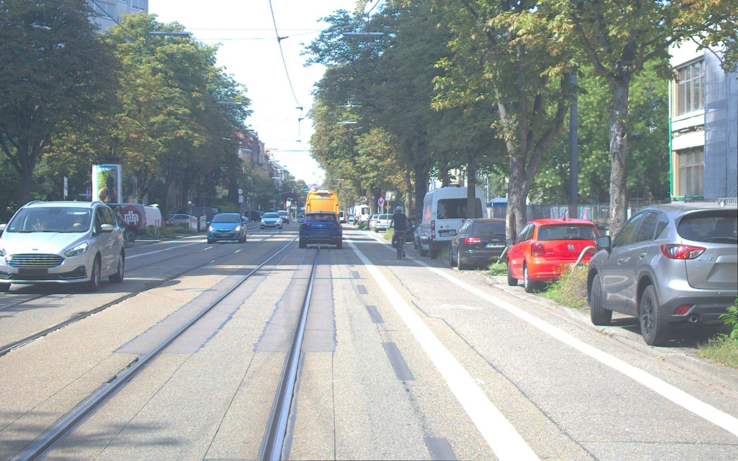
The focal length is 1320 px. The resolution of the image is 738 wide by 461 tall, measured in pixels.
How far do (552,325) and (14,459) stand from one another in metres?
11.0

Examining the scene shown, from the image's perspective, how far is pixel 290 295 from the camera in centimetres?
2232

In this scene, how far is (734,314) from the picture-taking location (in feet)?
47.9

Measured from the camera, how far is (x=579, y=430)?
9.26 metres

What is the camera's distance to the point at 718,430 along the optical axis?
9331 millimetres

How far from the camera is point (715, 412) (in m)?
10.3

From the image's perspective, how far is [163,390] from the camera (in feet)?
35.3

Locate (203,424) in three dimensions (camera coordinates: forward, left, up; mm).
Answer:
(9053, 1117, -1358)

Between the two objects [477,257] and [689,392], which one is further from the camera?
[477,257]

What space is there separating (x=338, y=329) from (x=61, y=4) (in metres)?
39.6

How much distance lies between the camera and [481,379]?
464 inches

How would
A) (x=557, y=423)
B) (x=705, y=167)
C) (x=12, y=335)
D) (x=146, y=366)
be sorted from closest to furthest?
(x=557, y=423) → (x=146, y=366) → (x=12, y=335) → (x=705, y=167)

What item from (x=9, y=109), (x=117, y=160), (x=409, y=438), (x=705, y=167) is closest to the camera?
(x=409, y=438)

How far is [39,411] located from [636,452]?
169 inches

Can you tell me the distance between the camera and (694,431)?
9.28 m

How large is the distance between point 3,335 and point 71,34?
39357 mm

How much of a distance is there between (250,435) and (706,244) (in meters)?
7.57

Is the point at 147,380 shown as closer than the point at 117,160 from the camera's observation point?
Yes

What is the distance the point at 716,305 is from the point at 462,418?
6.01m

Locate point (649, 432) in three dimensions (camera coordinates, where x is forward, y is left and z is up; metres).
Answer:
(9.26, -1.99, -1.44)

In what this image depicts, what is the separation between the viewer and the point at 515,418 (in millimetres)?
9722

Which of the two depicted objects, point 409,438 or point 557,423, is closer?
point 409,438

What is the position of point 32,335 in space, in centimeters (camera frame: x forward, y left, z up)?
(1519, 385, -126)
